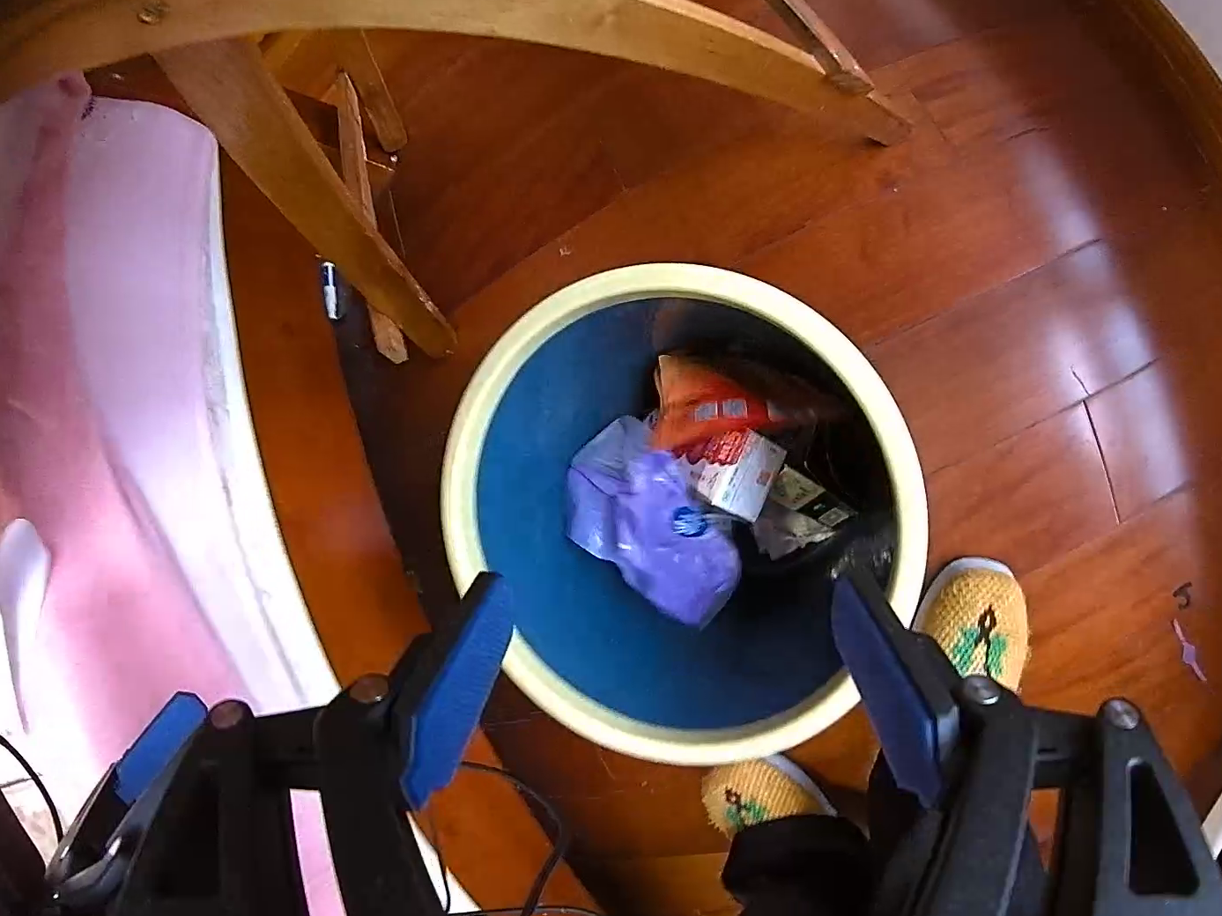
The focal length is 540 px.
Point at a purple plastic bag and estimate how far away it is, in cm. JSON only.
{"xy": [634, 515], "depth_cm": 32.7}
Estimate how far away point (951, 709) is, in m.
0.067
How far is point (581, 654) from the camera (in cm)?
29.8
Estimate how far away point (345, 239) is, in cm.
27.9
